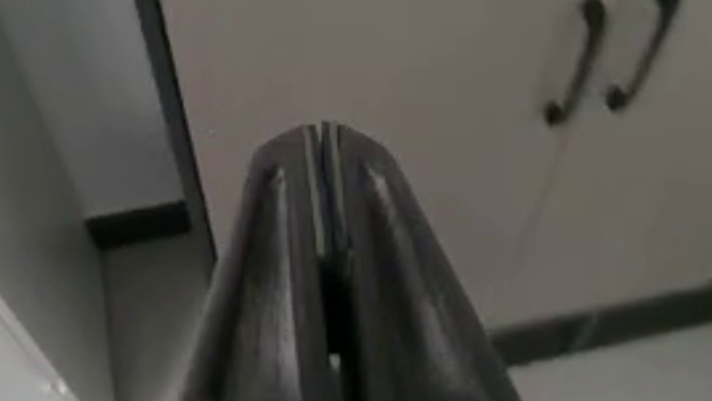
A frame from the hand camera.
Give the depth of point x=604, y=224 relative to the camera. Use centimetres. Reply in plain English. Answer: Measured from the camera, point x=604, y=224 is 93.0 centimetres away.
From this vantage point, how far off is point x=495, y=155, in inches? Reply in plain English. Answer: The range from the camera to point x=495, y=155 is 29.3 inches.
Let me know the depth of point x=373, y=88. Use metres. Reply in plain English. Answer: Relative to the camera, point x=373, y=88 sits at a depth of 0.604 metres.
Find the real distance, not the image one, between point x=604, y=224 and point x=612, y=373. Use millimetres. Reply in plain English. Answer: The vector from point x=604, y=224 to point x=612, y=373 has a length of 338 millimetres.
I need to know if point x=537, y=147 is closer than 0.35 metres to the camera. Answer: Nope.
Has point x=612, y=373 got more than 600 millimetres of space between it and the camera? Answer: Yep.
